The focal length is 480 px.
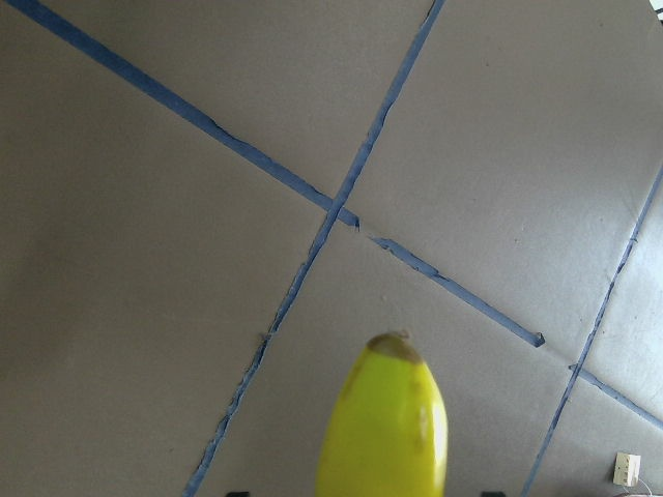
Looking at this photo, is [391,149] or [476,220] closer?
[391,149]

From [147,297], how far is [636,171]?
56.5 centimetres

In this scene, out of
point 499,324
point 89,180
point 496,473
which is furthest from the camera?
point 496,473

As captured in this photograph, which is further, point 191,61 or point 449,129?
point 449,129

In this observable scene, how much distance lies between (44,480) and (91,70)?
24.6cm

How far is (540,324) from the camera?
52.2 centimetres

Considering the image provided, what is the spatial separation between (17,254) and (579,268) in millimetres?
532

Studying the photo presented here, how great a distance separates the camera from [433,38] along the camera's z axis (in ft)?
1.284

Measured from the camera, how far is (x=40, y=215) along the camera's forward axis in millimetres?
270

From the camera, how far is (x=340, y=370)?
393 millimetres

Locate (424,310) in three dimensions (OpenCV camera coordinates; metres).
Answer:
(0.082, 0.053, 0.431)

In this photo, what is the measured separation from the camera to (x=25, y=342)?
27.5 centimetres

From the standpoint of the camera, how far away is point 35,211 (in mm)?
269

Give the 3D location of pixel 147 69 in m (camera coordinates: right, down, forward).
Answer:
(-0.110, -0.108, 0.287)

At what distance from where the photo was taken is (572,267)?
1.758 ft

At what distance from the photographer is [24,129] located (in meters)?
0.260

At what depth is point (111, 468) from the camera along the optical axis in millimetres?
311

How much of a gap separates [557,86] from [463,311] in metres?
0.243

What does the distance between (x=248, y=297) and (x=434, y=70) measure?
238 millimetres

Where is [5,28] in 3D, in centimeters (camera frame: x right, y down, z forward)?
(-17.0, -11.6, 24.9)

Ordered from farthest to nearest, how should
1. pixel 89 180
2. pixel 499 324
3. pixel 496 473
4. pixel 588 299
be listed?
1. pixel 588 299
2. pixel 496 473
3. pixel 499 324
4. pixel 89 180

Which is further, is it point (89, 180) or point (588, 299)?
point (588, 299)
